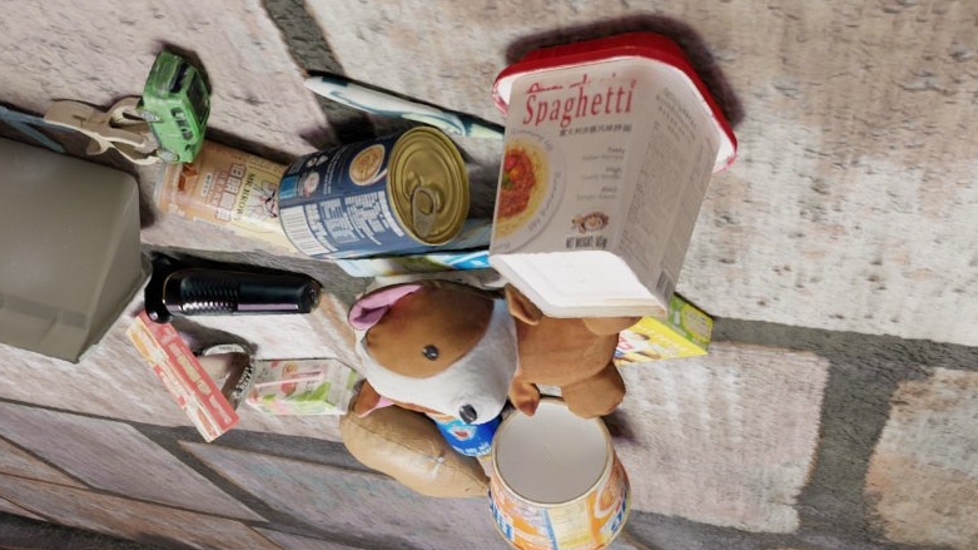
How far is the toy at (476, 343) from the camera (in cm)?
80.1
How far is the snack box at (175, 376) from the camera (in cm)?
122.8
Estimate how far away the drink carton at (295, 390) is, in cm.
125.7
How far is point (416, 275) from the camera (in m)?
0.867
